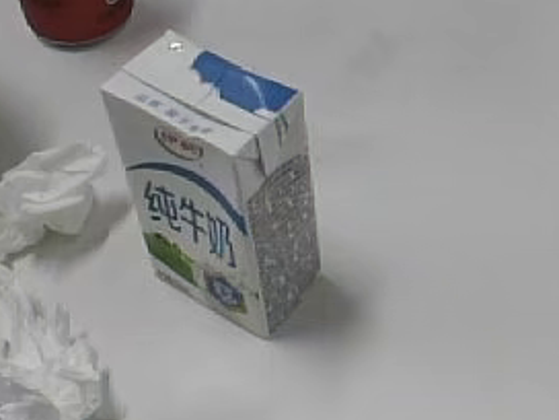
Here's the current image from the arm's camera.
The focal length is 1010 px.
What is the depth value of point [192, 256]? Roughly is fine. 41 centimeters.
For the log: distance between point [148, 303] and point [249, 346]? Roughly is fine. 5 centimeters.
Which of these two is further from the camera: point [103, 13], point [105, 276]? Point [103, 13].
